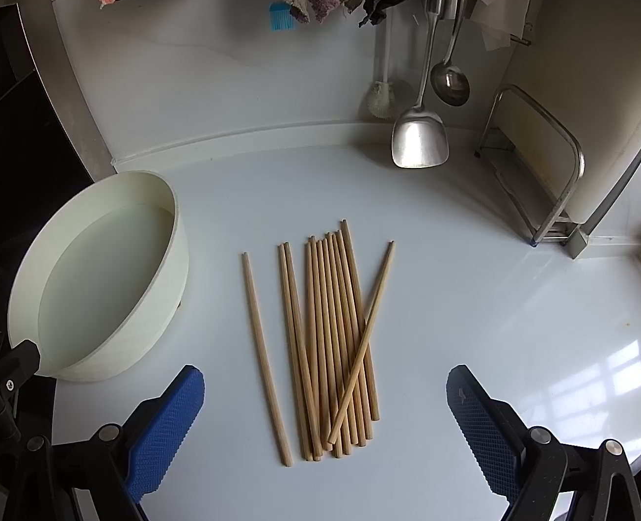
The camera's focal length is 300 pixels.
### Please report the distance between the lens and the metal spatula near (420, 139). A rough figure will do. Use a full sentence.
The z-distance from the camera to the metal spatula near (420, 139) is 0.40 m.

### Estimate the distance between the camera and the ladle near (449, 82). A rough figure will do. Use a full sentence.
The camera is separated from the ladle near (449, 82) by 0.34 m.

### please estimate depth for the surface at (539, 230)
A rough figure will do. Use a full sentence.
The camera is separated from the surface at (539, 230) by 0.33 m.

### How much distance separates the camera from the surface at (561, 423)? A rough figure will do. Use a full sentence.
In this image, the depth of the surface at (561, 423) is roughly 0.21 m.

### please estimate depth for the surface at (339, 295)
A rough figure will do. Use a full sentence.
The depth at the surface at (339, 295) is 0.31 m.

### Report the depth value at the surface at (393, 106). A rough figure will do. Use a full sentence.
The surface at (393, 106) lies at roughly 0.42 m from the camera.

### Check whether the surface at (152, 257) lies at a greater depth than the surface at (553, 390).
yes

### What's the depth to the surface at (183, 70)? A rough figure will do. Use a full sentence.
Looking through the camera, the surface at (183, 70) is about 0.35 m away.

